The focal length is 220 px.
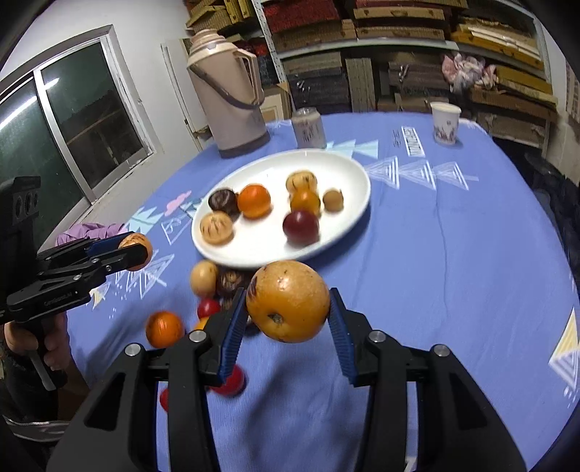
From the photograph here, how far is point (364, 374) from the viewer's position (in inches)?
2.40

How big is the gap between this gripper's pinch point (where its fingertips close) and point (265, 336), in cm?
8.7

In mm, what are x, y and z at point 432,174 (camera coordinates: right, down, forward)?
(239, -105, 297)

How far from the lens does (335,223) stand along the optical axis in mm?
266

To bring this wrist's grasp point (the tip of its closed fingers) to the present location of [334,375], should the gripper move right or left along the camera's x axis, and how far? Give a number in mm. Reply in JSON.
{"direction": "right", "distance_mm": 37}

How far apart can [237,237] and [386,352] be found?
0.26m

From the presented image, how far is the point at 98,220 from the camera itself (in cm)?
97.0

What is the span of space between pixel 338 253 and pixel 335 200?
0.228ft

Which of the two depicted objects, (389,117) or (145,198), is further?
(145,198)

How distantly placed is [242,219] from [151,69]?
1.57 metres

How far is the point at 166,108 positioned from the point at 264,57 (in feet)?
2.54

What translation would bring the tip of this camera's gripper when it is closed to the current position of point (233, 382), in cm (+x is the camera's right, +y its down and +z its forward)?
(-4.4, 7.8, 1.9)

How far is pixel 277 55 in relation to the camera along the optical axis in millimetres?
1093

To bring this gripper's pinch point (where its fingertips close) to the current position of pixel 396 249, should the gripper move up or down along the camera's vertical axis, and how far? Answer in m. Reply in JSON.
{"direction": "up", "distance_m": 0.025}

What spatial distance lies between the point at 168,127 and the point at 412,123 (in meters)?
1.50

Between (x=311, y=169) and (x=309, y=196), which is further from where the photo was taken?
(x=311, y=169)

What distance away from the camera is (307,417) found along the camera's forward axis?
13.0cm

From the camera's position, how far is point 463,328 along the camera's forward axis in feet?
0.45

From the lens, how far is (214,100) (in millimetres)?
462

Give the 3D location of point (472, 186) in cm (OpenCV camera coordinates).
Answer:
(29.2, -8.2, 25.1)

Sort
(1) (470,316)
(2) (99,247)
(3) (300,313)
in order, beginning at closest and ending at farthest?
(3) (300,313) < (1) (470,316) < (2) (99,247)

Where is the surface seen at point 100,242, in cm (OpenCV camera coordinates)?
(-18.5, 0.3, 16.6)

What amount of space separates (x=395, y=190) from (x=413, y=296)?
0.571 ft

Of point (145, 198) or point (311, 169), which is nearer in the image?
point (311, 169)

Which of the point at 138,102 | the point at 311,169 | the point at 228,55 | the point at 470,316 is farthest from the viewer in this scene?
the point at 138,102

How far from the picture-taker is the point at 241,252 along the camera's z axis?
0.28 m

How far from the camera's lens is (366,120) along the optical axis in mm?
543
